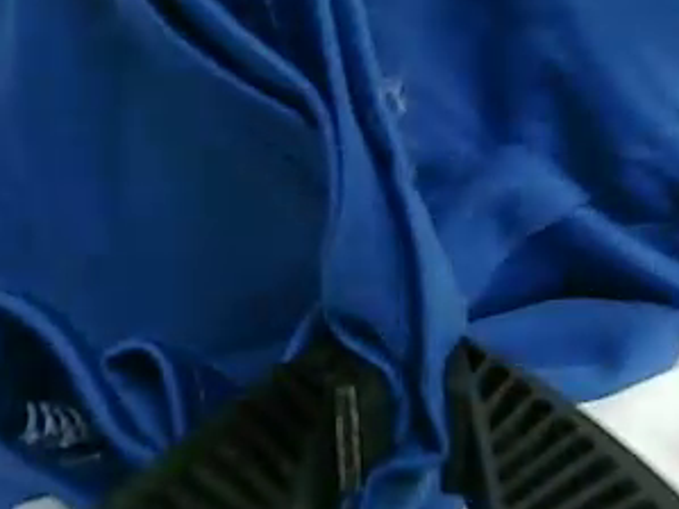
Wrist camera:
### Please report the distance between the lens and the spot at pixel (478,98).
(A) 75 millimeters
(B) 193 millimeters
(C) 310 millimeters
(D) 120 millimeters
(B) 193 millimeters

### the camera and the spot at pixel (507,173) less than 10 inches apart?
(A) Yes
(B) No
(A) Yes

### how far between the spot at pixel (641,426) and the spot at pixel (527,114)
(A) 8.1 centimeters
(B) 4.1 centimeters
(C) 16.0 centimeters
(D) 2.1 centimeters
(A) 8.1 centimeters

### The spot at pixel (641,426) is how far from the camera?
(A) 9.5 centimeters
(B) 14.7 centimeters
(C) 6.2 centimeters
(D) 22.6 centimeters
(D) 22.6 centimeters

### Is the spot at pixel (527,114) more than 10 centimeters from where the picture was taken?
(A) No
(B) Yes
(B) Yes

